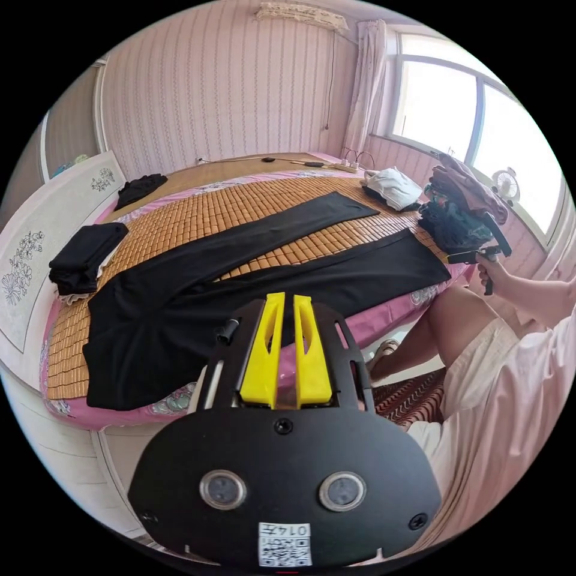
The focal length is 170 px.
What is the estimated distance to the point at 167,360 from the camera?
0.867ft

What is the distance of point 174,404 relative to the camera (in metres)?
0.230

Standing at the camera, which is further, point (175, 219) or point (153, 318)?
point (175, 219)

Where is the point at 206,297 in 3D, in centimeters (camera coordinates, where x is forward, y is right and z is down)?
(35.1, -18.5, 0.7)

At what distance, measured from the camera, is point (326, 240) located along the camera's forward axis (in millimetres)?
512

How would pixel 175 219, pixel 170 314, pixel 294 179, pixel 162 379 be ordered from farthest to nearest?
pixel 294 179 → pixel 175 219 → pixel 170 314 → pixel 162 379

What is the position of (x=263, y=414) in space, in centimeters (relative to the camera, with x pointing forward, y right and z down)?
(5.0, -0.9, 4.2)

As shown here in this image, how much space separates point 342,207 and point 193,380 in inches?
31.19

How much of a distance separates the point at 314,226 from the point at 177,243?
0.470 metres

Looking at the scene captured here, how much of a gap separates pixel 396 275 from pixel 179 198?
1102 mm

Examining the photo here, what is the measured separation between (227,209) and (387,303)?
679mm

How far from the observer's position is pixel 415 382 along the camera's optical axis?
39.7cm

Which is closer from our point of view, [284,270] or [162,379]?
[162,379]

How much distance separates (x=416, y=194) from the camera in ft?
2.383

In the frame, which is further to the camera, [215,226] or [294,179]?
[294,179]

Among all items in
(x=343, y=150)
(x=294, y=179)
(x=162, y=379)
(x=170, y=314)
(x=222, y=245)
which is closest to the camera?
(x=162, y=379)

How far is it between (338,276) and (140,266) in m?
0.578

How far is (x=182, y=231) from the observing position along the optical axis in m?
0.523

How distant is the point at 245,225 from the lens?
21.10 inches

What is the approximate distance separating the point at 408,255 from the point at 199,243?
2.300 feet

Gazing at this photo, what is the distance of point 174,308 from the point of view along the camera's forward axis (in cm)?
33.0

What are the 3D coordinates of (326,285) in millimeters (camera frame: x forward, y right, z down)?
(398, 86, -19)

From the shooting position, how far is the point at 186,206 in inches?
26.25
